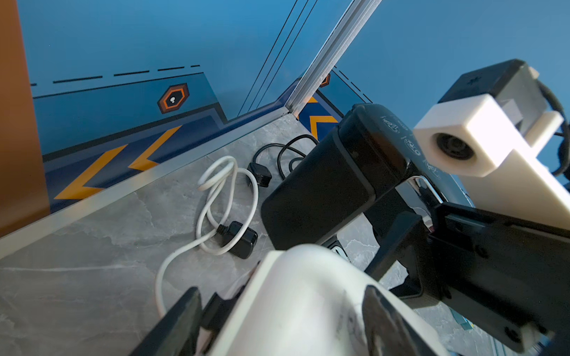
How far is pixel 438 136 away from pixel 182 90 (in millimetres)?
284

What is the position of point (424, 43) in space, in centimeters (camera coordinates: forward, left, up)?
(52.8, -32.0, 29.1)

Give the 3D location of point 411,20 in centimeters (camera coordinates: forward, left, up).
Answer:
(52.2, -28.9, 33.8)

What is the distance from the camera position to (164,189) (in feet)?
1.127

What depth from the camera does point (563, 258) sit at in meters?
0.117

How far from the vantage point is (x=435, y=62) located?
1.748 feet

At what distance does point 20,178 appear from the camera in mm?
209

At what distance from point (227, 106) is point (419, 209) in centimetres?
33.7

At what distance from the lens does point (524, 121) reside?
109 mm

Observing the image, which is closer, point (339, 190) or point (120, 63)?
point (120, 63)

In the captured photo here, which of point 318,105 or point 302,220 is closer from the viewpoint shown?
point 302,220

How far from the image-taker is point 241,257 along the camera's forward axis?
0.348m

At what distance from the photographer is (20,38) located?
138mm

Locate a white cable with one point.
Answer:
(226, 162)

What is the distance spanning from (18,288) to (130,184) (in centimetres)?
14.1

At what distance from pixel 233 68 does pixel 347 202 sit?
245mm

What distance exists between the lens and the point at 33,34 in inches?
5.61

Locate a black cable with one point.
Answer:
[260,177]

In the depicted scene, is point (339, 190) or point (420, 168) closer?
point (420, 168)
